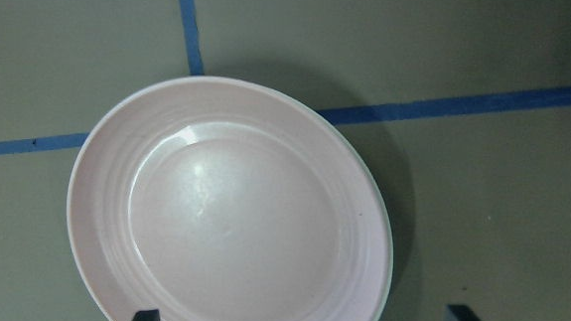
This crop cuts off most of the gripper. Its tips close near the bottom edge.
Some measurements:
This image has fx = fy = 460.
The up/down move of the end effector in its own frame that lines it up with the cream-white plate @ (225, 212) is 2mm up.
Taken left-right from the claw, the cream-white plate is located 38mm to the left.
The forward offset of the cream-white plate from the gripper's fingertips along the gripper's pointing direction is 147mm.
